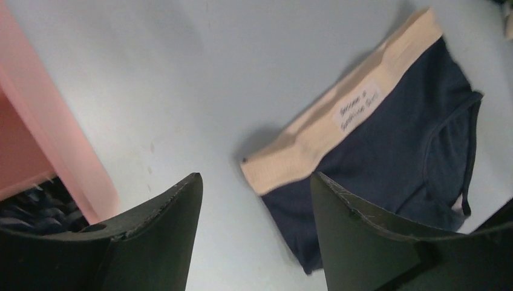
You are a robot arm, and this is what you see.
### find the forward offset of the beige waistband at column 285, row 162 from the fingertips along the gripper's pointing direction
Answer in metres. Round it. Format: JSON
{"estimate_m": 0.06}

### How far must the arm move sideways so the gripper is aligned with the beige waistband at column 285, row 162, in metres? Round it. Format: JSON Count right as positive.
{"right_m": 0.03}

